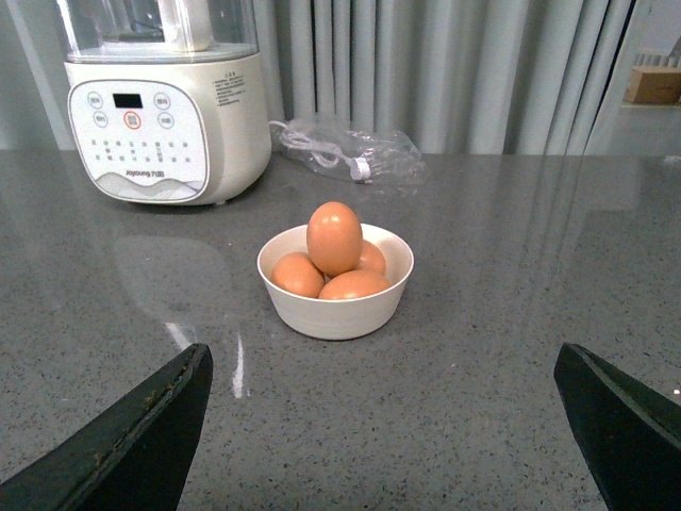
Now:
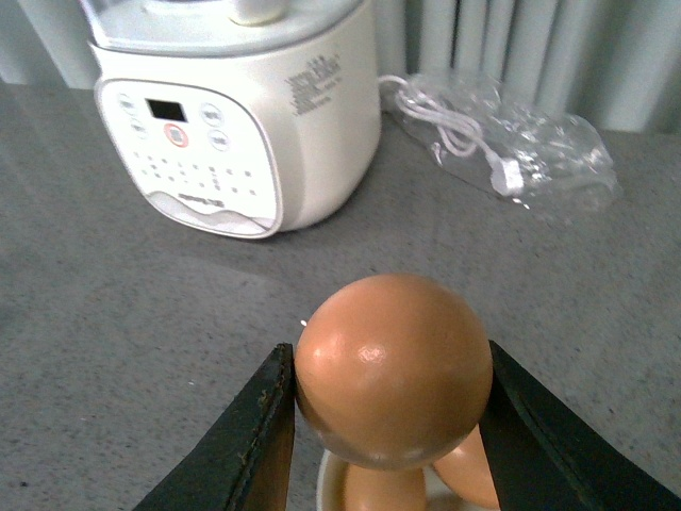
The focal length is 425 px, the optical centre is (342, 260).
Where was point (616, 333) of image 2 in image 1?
[432, 227]
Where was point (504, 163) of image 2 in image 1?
[357, 159]
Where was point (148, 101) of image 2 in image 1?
[113, 95]
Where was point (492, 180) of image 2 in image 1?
[351, 173]
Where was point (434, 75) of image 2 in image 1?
[305, 117]
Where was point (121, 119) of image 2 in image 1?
[87, 114]
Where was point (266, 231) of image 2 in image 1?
[197, 193]
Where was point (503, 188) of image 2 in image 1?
[358, 175]
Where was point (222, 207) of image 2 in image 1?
[163, 176]
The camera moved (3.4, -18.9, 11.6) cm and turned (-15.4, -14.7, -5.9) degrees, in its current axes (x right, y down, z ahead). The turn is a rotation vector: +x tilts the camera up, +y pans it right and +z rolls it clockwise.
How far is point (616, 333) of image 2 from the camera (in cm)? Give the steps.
Same point in image 1: (432, 227)
Lens distortion: small
Without the rotation = (432, 227) rotated by (15.4, 14.7, 5.9) degrees = (576, 114)
Disparity in y = 114 - 333 = -219 px
Pixels from centre = 114 - 260 = -146 px
Depth = (focal length × move down - pixels from centre × move ahead) / disparity = (425 × (-18.9) - (-146) × 11.6) / (-219) = (-8032.5 - (-1693.6)) / (-219) = -6338.9 / (-219) = 28.9 cm
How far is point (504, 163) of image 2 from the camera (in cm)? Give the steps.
Same point in image 1: (357, 159)
Lens distortion: small
Without the rotation = (357, 159) rotated by (15.4, 14.7, 5.9) degrees = (497, 26)
Disparity in y = 26 - 163 = -137 px
Pixels from centre = 26 - 260 = -234 px
Depth = (focal length × move down - pixels from centre × move ahead) / disparity = (425 × (-18.9) - (-234) × 11.6) / (-137) = (-8032.5 - (-2714.4)) / (-137) = -5318.1 / (-137) = 38.8 cm
